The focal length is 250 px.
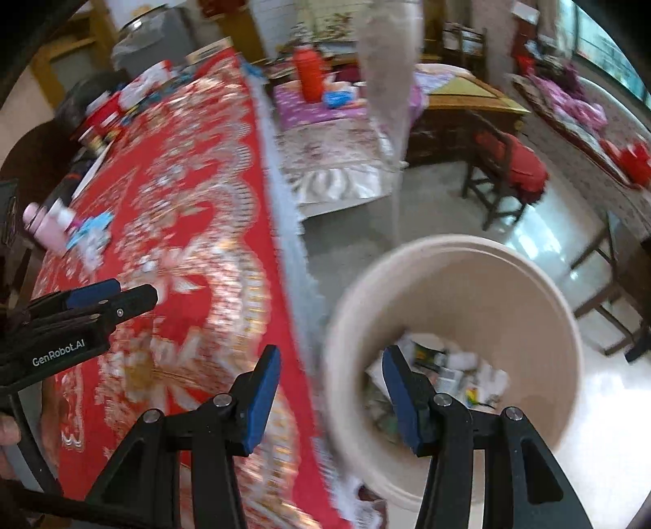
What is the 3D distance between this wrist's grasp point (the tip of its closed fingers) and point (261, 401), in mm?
52

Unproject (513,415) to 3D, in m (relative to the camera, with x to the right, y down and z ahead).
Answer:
(0.065, 0.044, 0.061)

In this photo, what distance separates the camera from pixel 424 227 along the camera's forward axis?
1.151 metres

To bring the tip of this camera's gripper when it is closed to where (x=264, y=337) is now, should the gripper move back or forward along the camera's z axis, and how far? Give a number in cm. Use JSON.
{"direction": "forward", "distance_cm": 5.6}

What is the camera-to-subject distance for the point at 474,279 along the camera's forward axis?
27.0 centimetres

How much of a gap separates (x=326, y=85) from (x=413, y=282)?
1.292 metres

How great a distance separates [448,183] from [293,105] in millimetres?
979

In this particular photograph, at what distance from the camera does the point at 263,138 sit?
0.379m

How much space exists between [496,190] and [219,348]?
3.968 feet

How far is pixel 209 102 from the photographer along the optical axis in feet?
1.638

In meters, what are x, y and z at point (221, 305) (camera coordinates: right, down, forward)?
(-0.087, 0.014, 0.194)

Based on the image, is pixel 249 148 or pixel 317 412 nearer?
pixel 317 412

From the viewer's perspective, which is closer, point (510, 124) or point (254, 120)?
point (254, 120)

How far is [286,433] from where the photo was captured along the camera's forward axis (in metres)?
0.152

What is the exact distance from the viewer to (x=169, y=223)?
26.3 centimetres

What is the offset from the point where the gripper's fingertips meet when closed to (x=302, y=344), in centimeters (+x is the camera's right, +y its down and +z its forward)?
(-2.2, 1.1, 8.3)

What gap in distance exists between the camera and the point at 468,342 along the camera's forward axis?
351 mm

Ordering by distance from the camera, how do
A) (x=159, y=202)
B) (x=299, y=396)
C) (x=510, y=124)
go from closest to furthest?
(x=299, y=396), (x=159, y=202), (x=510, y=124)

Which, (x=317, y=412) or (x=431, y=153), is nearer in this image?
(x=317, y=412)

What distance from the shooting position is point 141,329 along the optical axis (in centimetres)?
19.9

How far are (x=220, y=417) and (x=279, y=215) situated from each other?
254mm

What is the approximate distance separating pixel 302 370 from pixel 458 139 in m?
1.567

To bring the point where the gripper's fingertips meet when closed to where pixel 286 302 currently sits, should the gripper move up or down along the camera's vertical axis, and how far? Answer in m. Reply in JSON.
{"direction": "up", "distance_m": 0.024}

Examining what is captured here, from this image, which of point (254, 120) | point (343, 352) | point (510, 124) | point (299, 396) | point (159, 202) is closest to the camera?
point (299, 396)

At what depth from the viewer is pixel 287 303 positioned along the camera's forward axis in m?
0.220

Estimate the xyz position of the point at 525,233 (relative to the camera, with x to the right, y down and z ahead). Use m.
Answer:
(1.096, -0.303, 1.048)

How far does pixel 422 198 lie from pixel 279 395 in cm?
131.8
